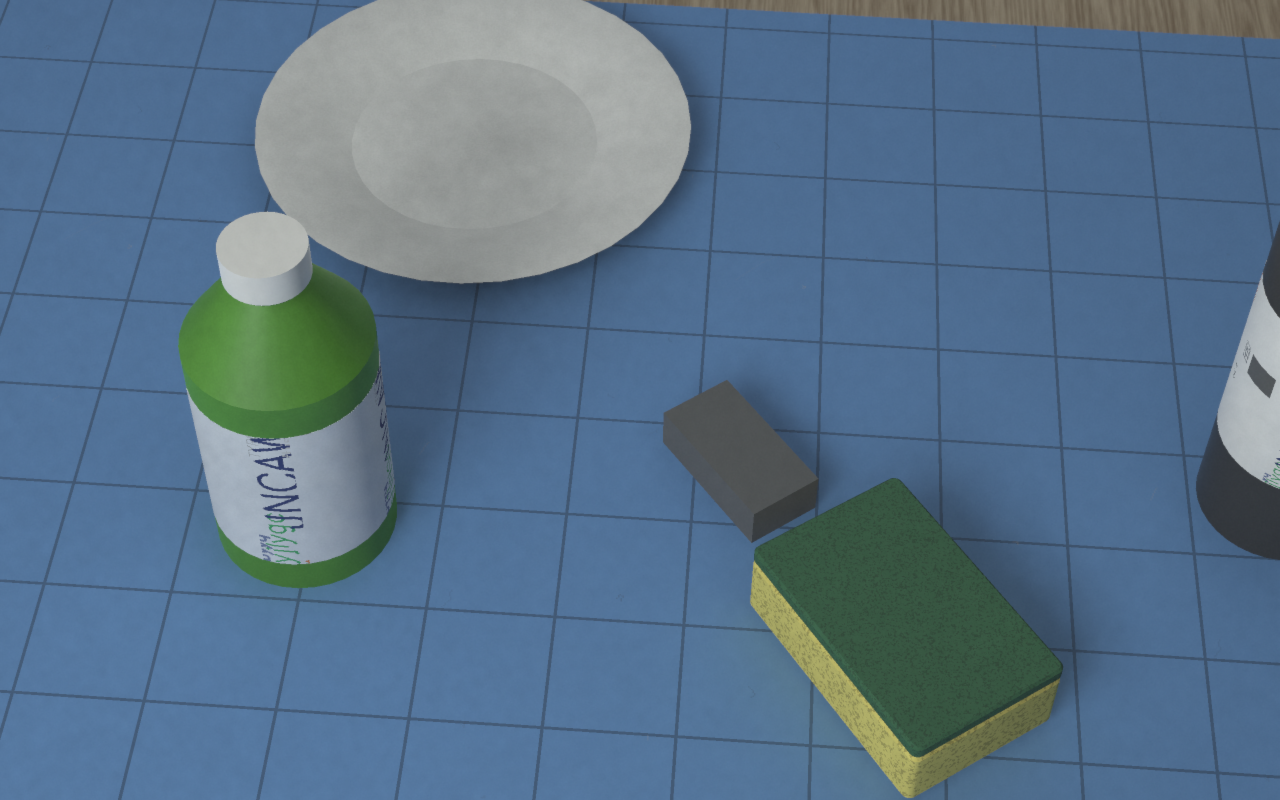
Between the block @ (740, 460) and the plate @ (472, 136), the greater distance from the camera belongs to the plate.
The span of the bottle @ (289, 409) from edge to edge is 6.5 centimetres.
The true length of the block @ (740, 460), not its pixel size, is 6.2 centimetres.
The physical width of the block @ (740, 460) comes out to 3.4 centimetres.
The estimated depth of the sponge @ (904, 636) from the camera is 77.6 centimetres.
